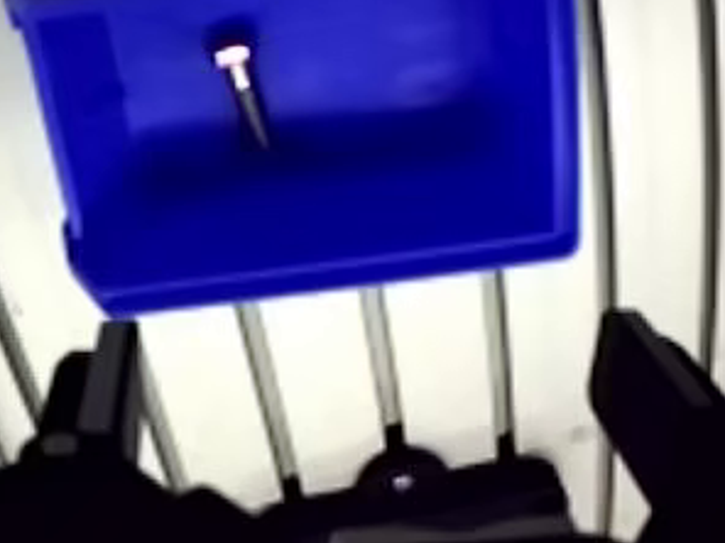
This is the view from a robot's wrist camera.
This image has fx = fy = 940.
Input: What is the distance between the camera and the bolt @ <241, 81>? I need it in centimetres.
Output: 31.7
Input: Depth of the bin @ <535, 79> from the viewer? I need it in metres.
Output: 0.289
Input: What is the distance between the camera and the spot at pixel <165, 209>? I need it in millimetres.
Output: 327
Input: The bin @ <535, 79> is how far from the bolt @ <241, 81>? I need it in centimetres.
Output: 10.1
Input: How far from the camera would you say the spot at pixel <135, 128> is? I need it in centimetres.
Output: 33.1
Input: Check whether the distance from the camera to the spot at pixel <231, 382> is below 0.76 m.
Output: yes
